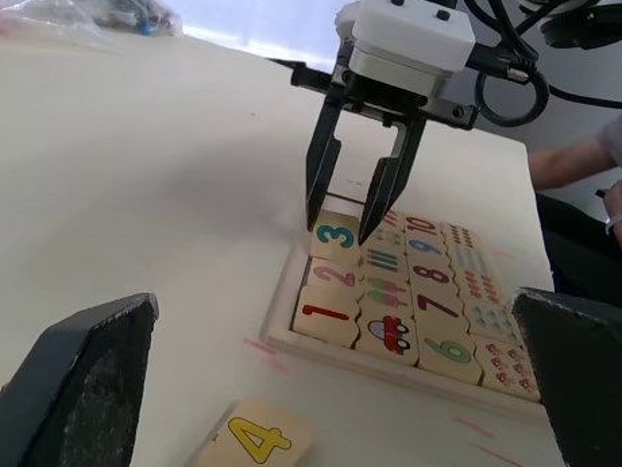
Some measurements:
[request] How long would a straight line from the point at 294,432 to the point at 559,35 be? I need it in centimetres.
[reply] around 33.9 centimetres
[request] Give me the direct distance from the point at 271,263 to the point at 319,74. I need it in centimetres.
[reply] around 10.6 centimetres
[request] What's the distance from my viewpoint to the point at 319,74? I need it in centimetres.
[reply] around 28.9 centimetres
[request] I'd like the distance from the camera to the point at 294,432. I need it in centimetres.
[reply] around 16.9 centimetres
